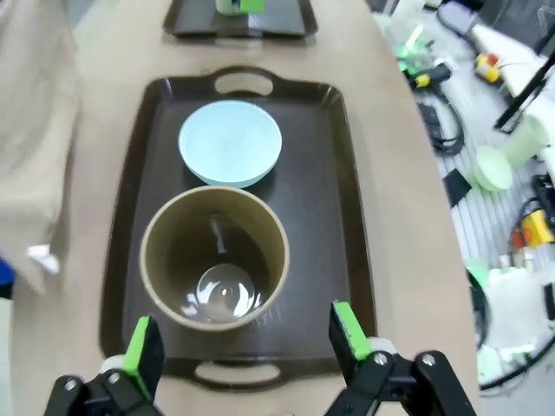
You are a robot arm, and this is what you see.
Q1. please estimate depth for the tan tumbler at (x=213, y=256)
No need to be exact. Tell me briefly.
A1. Depth: 316mm.

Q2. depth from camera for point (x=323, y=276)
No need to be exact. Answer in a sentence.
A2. It's 344mm away.

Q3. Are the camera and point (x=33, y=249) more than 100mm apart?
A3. Yes.

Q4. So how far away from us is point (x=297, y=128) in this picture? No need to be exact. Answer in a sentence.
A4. It's roughly 425mm from the lens.

